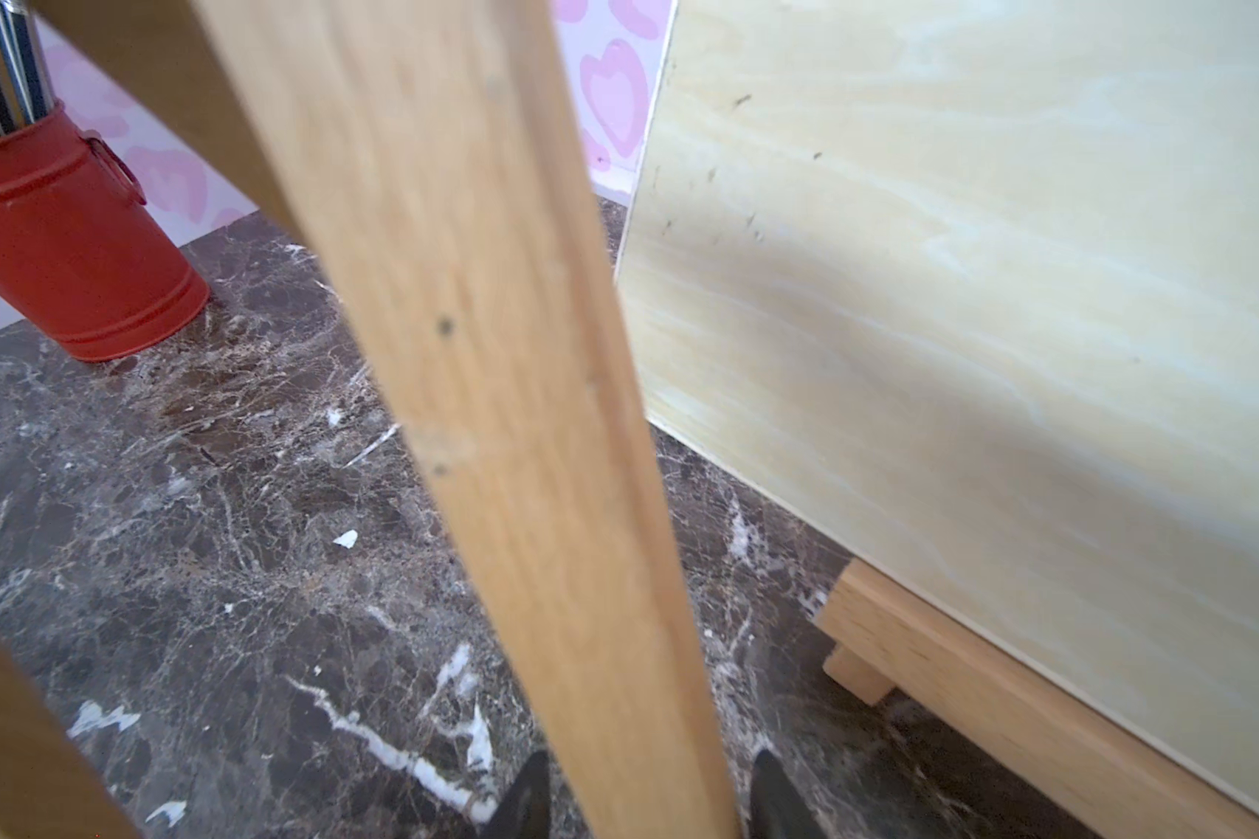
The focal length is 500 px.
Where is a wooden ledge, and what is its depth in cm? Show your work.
Position in the image: (1014, 689)
Endpoints: (1053, 801), (1106, 718)
Apparent span = √((1106 - 1053)² + (801 - 718)²) = 98 px
Actual span ≈ 2.2 cm
Depth = focal length · actual span / apparent span = 500 · 2.2 / 98 = 11.2 cm
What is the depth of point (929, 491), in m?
0.14
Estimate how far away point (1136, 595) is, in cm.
11.4
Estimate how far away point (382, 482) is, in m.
0.25
